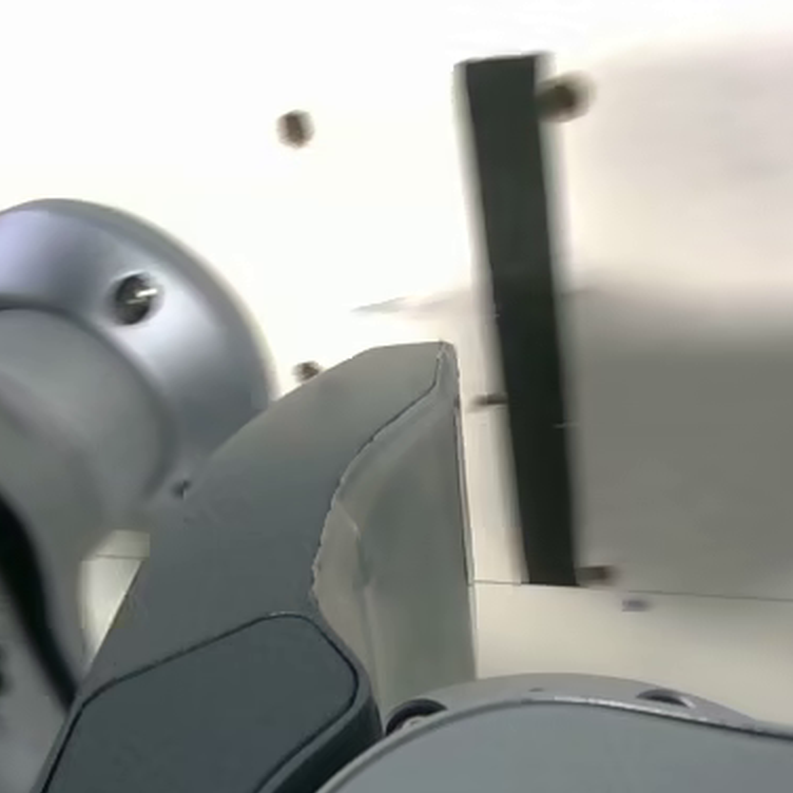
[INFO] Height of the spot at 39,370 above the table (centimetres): 4.2
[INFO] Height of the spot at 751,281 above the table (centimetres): 0.0
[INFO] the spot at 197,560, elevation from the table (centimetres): 13.5
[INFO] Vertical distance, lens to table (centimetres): 19.0
